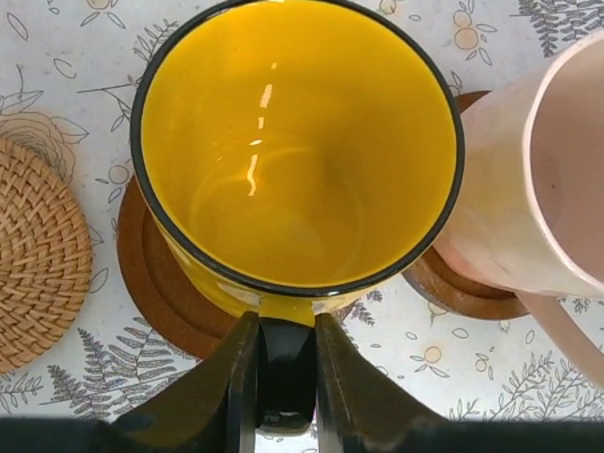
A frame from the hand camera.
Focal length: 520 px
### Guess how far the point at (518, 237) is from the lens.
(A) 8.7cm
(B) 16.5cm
B

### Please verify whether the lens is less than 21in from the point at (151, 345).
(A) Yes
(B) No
A

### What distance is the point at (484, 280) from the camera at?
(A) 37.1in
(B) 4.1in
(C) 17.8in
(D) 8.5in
D

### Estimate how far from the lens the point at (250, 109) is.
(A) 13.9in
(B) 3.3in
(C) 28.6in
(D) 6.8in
D

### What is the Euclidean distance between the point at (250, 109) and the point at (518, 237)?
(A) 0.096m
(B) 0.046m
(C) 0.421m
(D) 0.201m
A

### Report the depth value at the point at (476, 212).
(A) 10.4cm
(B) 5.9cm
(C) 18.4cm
C

